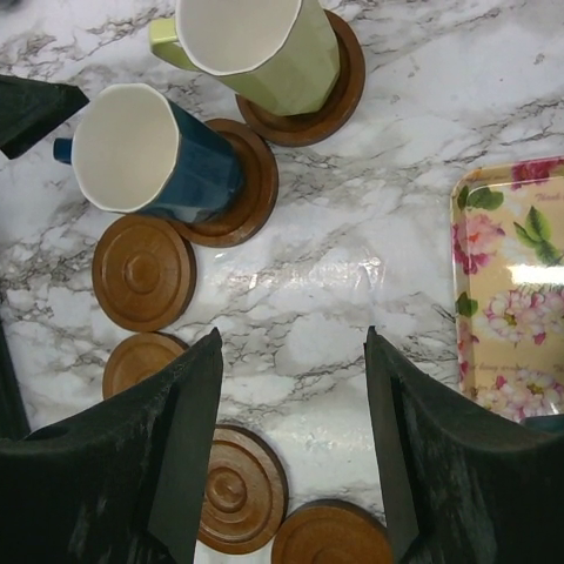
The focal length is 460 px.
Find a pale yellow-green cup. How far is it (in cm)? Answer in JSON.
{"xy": [270, 49], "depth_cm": 26.1}
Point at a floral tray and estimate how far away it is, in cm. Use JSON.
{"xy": [545, 229], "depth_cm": 31.8}
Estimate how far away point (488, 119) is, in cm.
33.3
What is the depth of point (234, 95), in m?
0.398
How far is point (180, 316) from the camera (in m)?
0.417
